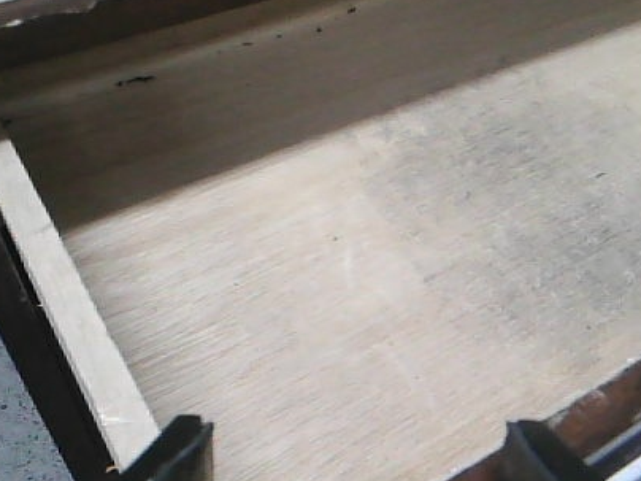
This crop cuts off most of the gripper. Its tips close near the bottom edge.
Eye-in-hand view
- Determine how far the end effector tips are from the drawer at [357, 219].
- 159 mm
